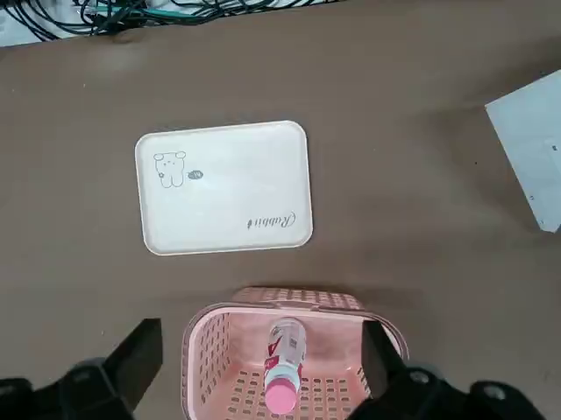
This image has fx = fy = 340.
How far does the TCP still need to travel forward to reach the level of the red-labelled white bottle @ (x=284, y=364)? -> 277 mm
